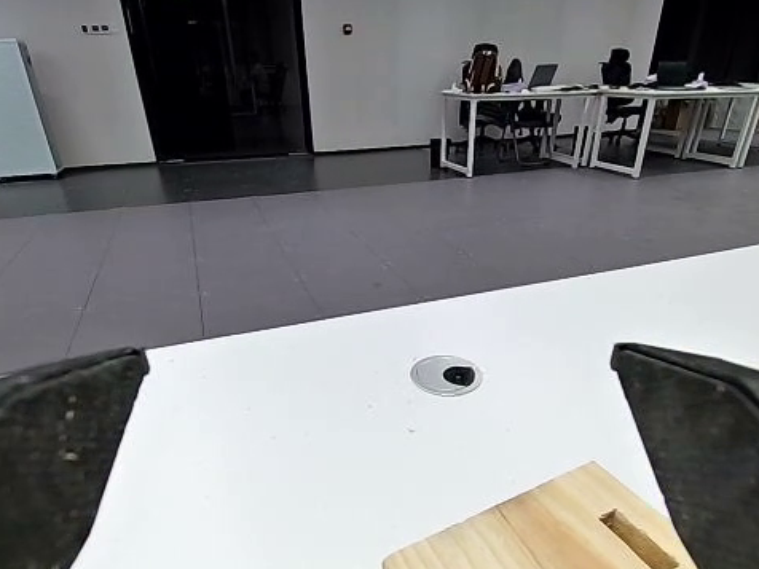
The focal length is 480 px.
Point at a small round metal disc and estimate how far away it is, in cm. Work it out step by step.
Position in the image: (428, 370)
Endpoints: (410, 376), (482, 376)
Span in the image = 482 − 410 = 72 px
Physical span ≈ 6.2 cm
Depth = focal length × physical span ÷ span in the image = 480 × 6.2 ÷ 72 = 41.3 cm
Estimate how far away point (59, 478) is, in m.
0.071
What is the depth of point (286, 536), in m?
0.268
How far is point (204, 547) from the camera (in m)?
0.262
